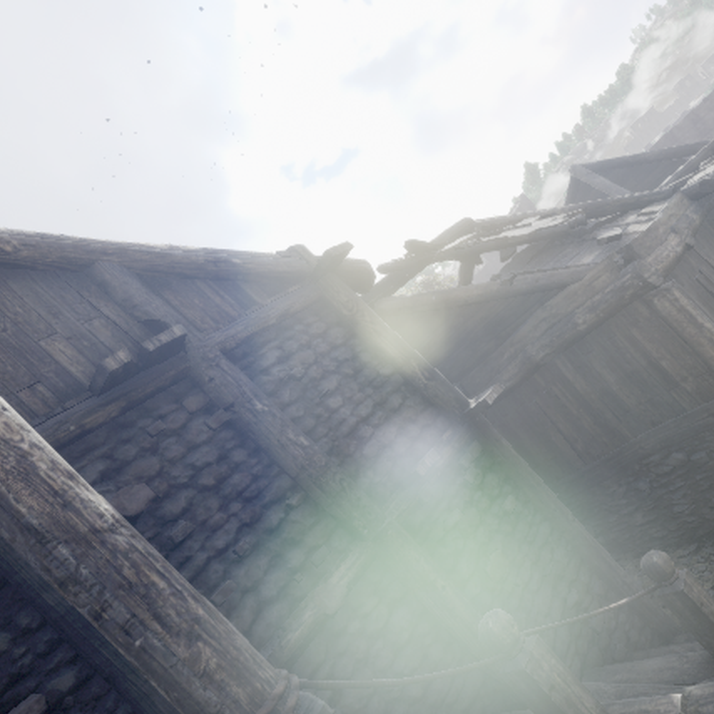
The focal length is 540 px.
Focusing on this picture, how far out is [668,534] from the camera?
935 cm

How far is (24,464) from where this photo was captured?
9.18ft

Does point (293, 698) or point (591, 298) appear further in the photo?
point (591, 298)

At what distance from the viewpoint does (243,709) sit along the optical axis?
8.43 feet

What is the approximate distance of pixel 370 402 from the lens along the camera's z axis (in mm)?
7040

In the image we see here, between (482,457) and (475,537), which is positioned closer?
(475,537)

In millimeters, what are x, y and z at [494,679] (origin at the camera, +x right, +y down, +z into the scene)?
(1516, 3558, 5537)

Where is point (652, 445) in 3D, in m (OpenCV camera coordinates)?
(5.27, 1.59, 8.94)

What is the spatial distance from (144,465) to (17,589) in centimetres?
140

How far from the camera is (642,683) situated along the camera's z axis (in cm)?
533

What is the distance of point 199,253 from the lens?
697cm

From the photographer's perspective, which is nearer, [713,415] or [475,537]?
[475,537]

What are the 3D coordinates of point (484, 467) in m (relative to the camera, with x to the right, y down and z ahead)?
(1.80, 1.57, 7.28)

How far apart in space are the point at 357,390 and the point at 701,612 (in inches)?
176

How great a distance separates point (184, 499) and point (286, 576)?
4.12ft

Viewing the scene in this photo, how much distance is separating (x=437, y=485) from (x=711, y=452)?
515 centimetres

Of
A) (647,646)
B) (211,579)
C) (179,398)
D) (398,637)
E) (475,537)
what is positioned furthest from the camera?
(647,646)

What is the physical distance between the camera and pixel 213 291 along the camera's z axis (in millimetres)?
6968

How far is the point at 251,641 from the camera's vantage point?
15.8ft

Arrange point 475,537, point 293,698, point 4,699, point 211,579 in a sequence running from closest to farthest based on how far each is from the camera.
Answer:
point 293,698
point 4,699
point 211,579
point 475,537

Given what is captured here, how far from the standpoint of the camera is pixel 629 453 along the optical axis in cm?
929

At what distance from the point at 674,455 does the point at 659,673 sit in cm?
444

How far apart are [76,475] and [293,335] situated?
14.2 feet
